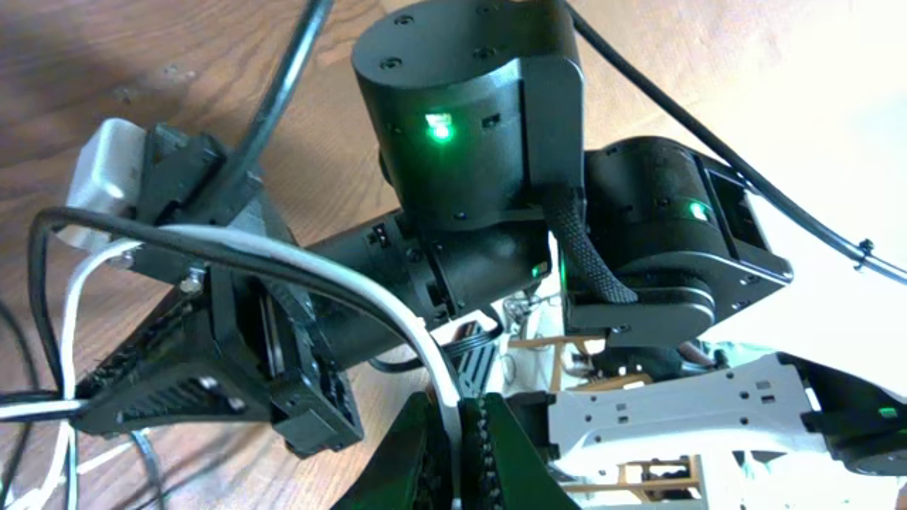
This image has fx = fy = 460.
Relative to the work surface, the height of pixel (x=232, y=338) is 21.3 centimetres.
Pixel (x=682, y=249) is 34.3 centimetres above the work surface.
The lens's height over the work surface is 36.0 centimetres.
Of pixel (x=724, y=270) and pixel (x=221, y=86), pixel (x=724, y=270) is higher.
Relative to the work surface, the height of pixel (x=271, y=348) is 21.8 centimetres.
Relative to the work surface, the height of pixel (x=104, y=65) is 0.0 centimetres.
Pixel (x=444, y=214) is 28.1 centimetres above the work surface.
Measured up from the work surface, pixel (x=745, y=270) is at 35.9 centimetres.
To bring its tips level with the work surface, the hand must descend 30.1 centimetres.
